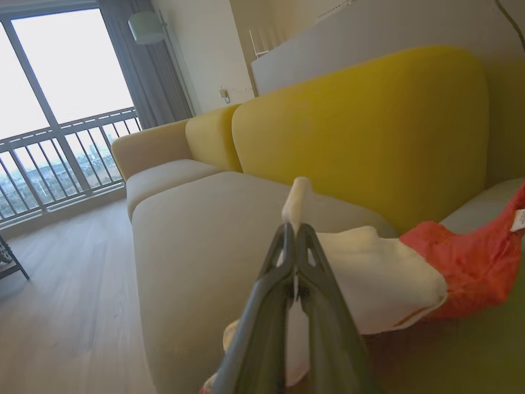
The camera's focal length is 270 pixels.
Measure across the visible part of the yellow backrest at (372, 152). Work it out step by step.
Actual size ~ 43.0 cm
Endpoints: (346, 68), (395, 225)
Apparent size = sqrt((395 - 346)**2 + (225 - 68)**2) = 164 px
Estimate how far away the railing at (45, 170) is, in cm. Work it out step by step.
Actual size ~ 82.3 cm
Endpoints: (35, 131), (55, 205)
Apparent size = sqrt((55 - 35)**2 + (205 - 131)**2) = 77 px
Depth = focal length * actual size / apparent size = 270 * 82.3 / 77 = 288.6 cm
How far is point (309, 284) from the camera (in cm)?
7.9
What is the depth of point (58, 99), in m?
2.798
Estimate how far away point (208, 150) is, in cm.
189.7
